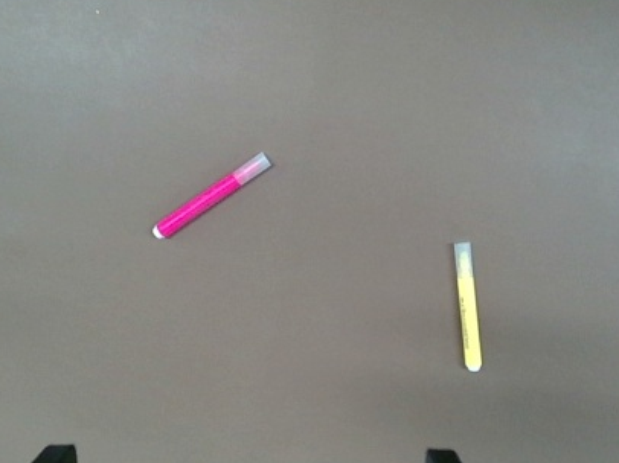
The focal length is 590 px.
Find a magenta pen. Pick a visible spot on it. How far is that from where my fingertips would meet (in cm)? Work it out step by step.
Where the fingertips would meet: pixel (257, 462), depth ~ 16.4 cm
Magenta pen: pixel (256, 165), depth ~ 57.5 cm
Ahead = object depth - fingertip depth = 57.5 - 16.4 = 41.1 cm
Right of the fingertips ~ -2.8 cm
Down from the fingertips ~ -14.0 cm
Straight-line distance = sqrt(ahead**2 + right**2 + down**2) = sqrt(41.1**2 + (-2.8)**2 + (-14.0)**2) = 43.5 cm
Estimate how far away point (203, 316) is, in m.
0.608
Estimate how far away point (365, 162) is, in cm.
57.7
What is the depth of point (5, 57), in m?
0.567
